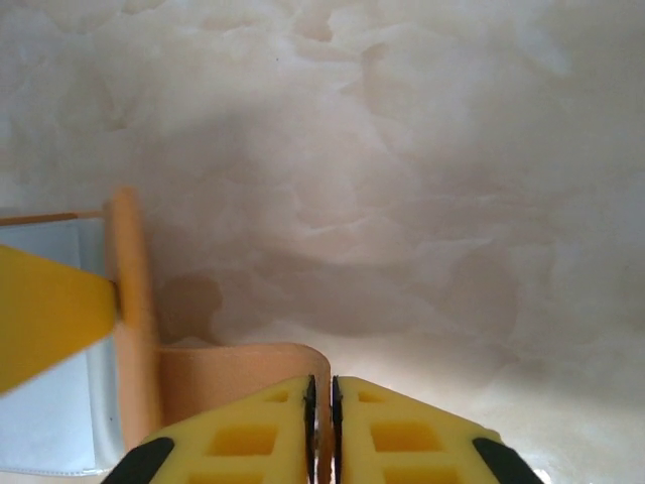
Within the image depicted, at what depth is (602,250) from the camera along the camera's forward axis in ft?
0.349

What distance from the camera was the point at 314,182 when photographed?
13.1cm

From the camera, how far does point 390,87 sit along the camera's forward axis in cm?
12.2

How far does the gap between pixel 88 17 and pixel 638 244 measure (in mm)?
207

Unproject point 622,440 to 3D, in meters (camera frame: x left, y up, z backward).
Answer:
(-0.081, -0.052, -0.106)

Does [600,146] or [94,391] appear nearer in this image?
[600,146]

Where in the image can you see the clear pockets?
(55, 413)

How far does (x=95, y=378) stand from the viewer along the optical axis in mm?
143

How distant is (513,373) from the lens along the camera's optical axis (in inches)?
4.49

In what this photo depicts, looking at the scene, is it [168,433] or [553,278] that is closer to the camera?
[168,433]

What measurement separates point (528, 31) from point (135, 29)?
138mm

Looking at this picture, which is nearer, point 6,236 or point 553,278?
point 553,278

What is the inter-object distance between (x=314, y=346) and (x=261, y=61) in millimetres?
99

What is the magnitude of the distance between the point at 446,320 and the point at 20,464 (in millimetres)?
168

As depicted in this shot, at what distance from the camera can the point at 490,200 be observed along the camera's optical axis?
0.376 ft

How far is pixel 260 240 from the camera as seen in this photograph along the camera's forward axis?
0.137 m

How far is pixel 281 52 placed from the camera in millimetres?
133

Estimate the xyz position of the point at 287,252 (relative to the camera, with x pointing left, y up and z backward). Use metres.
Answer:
(0.012, -0.002, -0.134)
